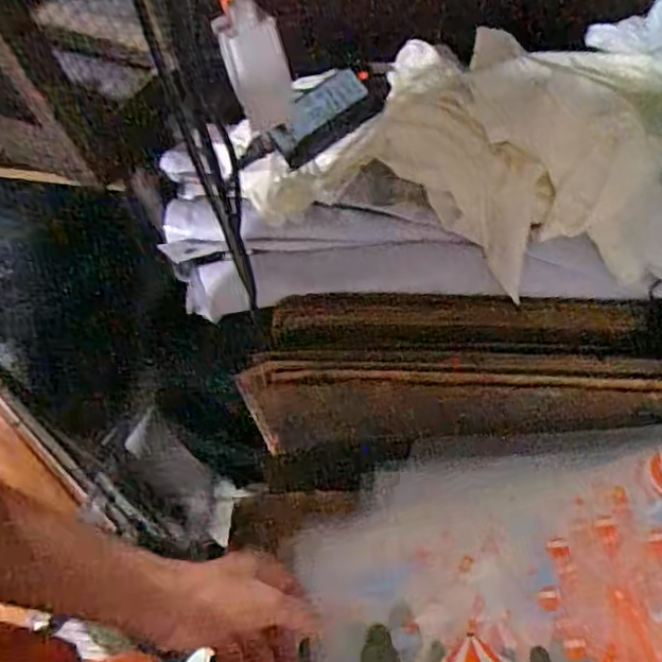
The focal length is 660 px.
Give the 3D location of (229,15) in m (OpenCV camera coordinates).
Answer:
(-0.057, -0.186, 0.408)

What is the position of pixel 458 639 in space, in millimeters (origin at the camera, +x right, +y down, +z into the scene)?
(111, 263, 550)

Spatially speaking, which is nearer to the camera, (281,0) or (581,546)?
(581,546)

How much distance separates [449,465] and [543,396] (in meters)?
0.12

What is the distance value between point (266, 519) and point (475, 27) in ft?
1.75

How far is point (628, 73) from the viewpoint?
648mm

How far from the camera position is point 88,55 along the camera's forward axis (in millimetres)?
900

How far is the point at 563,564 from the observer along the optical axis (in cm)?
56.9

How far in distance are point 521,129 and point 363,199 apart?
0.17 meters

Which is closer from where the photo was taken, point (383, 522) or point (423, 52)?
point (383, 522)

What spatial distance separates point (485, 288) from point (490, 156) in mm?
131

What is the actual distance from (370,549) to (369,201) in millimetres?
347

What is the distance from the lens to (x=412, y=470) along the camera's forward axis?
64.3cm

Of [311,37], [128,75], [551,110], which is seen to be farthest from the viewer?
[128,75]

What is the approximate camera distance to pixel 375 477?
649 mm

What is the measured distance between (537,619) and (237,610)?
0.848ft

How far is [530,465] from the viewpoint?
627 millimetres

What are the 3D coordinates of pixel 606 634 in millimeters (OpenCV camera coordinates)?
(234, 258, 534)

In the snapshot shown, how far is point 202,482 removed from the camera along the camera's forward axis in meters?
1.44

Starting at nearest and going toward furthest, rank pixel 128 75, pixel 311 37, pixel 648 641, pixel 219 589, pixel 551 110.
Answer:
pixel 219 589 < pixel 648 641 < pixel 551 110 < pixel 311 37 < pixel 128 75

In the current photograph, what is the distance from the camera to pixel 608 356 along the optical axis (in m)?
0.62

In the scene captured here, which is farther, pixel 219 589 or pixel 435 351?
pixel 435 351

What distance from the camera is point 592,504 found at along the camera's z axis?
0.59 metres
